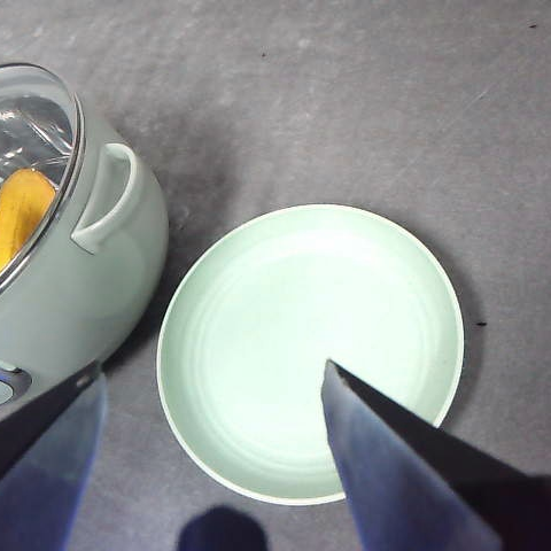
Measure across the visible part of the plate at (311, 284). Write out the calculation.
Real size ≈ 19.8 cm
Opposite edges: (180, 444), (431, 255)
Apparent size = √((431 − 180)² + (444 − 255)²) = 314 px
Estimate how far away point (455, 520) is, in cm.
7.5
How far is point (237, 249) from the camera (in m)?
0.391
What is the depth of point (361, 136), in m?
0.413
